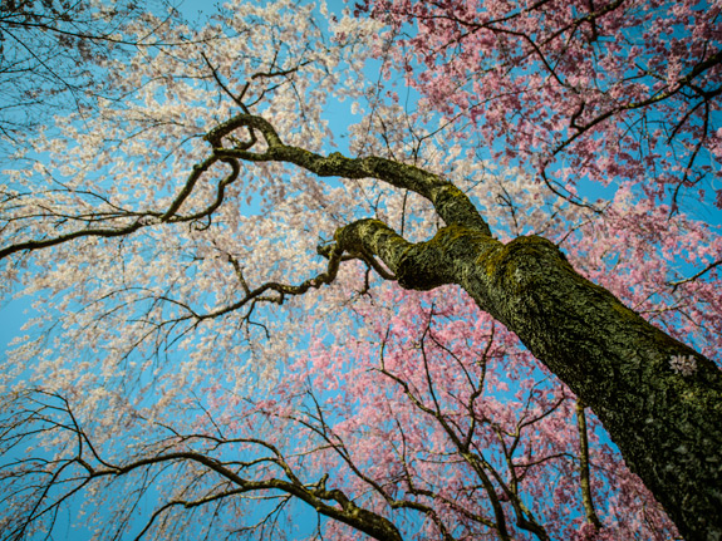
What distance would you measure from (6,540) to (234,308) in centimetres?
311

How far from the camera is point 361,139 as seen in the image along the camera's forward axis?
7.32 m

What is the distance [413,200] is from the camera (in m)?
8.87

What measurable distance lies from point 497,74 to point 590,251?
549 cm

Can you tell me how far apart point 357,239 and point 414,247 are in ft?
3.35

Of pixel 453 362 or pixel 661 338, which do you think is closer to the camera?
pixel 661 338

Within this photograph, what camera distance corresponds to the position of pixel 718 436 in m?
0.79

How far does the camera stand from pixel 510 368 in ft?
26.6

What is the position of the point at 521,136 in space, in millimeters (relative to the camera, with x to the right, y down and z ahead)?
(2677, -2230, 5490)

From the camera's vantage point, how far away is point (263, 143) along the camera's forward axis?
7598 mm

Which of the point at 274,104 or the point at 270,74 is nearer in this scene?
the point at 270,74

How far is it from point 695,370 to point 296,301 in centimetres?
805

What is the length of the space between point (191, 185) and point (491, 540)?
289 inches

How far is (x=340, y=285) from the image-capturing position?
8.50 m

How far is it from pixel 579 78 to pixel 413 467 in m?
8.88

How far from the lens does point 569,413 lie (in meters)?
7.96

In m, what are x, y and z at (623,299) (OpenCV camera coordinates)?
(6.09, 0.67, 7.57)

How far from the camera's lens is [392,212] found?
29.8ft

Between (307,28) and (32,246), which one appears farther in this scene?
(307,28)

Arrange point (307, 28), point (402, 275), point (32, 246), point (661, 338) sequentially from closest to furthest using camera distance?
point (661, 338) → point (402, 275) → point (32, 246) → point (307, 28)

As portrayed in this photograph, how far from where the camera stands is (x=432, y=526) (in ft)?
21.3

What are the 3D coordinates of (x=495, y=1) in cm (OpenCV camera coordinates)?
(181, -360, 445)

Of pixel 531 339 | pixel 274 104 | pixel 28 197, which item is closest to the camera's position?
pixel 531 339
